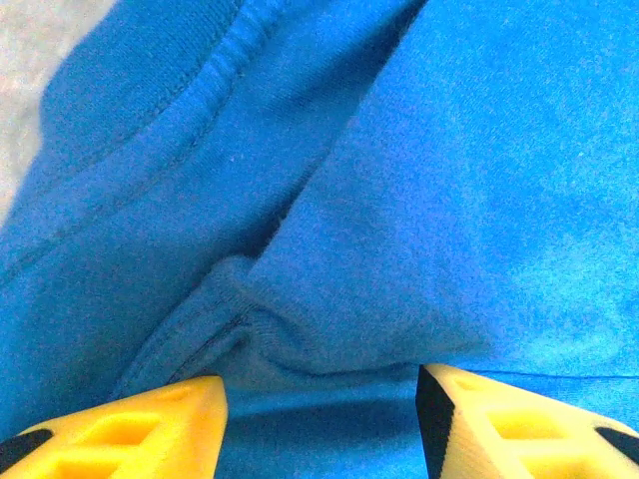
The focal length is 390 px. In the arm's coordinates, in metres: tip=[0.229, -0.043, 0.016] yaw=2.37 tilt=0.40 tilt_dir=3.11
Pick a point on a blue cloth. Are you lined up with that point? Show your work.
Blue cloth: at (457, 239)
Spot straight below the gripper: (319, 385)
Error right in the image ≈ 0.031 m
Error up in the image ≈ 0.034 m
Image right, in the arm's axes = (cos(yaw), sin(yaw)) = (cos(2.37), sin(2.37)) = (-0.717, 0.697)
Image up, in the arm's axes = (-sin(yaw), cos(yaw)) = (-0.697, -0.717)
Move = error right × image right + error up × image up = 0.031 × (-0.717, 0.697) + 0.034 × (-0.697, -0.717) = (-0.046, -0.003) m
Target = tip + move = (0.229, -0.043) + (-0.046, -0.003) = (0.183, -0.046) m
Length of the move = √((-0.046)² + (-0.003)²) = 0.046 m
Lined up (within 0.02 m)? 0.046 ≥ 0.02, so no
